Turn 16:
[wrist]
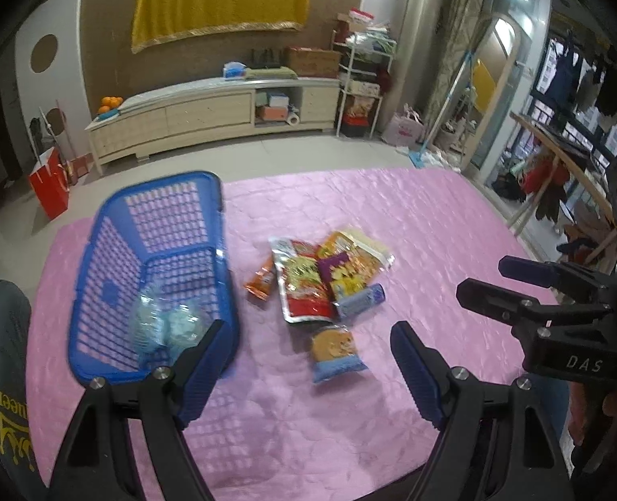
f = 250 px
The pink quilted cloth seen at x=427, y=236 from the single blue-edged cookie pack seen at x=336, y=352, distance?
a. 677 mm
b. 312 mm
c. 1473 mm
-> b
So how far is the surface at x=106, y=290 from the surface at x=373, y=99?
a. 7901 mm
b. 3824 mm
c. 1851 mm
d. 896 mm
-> c
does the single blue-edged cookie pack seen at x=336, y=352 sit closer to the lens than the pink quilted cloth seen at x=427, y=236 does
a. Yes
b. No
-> a
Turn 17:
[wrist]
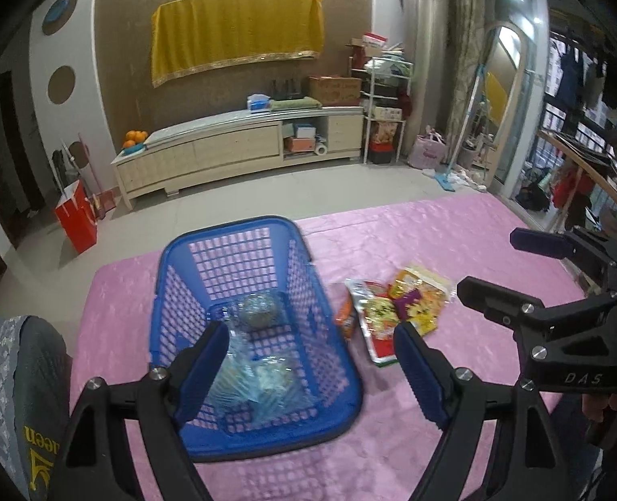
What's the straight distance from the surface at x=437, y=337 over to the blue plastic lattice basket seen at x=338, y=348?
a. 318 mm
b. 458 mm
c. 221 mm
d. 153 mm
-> c
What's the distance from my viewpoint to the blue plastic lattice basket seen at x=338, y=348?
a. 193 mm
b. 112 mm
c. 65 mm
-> a
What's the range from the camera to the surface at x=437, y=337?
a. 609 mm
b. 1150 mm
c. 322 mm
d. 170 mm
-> c
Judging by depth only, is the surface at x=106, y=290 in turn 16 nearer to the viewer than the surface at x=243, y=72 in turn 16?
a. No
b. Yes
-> b
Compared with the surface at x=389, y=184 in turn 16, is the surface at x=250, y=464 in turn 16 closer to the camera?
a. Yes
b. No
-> a
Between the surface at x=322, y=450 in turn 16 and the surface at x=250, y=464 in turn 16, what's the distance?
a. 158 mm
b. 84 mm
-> b
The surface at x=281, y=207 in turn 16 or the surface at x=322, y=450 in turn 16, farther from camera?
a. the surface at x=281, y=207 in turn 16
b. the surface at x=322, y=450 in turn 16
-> a
